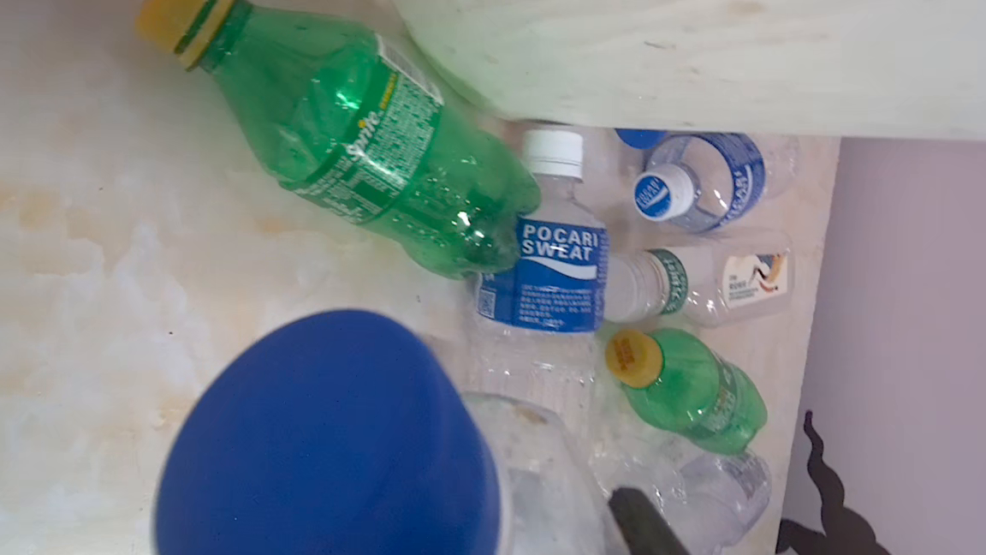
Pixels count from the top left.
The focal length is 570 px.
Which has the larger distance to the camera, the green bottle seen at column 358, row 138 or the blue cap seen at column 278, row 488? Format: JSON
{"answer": "green bottle"}

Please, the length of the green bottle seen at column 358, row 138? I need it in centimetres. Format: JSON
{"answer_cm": 14.9}

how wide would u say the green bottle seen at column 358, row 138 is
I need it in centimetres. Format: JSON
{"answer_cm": 5.8}

